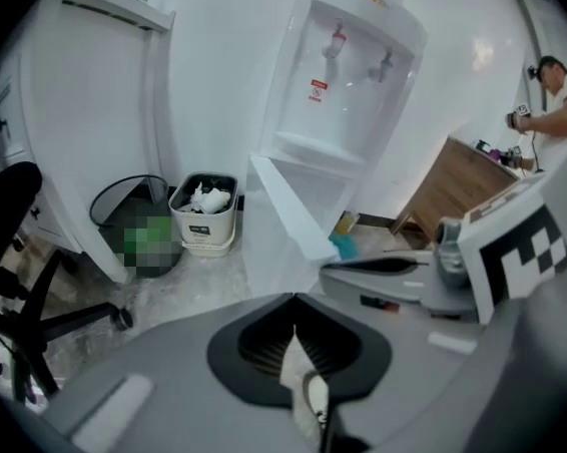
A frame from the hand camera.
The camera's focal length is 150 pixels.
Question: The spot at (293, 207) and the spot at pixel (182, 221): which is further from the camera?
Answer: The more distant is the spot at pixel (182, 221).

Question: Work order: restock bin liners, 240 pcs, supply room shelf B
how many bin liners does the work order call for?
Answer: It calls for 240 pcs.

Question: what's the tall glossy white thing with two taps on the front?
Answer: It's a water dispenser.

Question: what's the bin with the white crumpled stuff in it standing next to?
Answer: a dark mesh basket

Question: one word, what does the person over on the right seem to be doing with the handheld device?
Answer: Holding

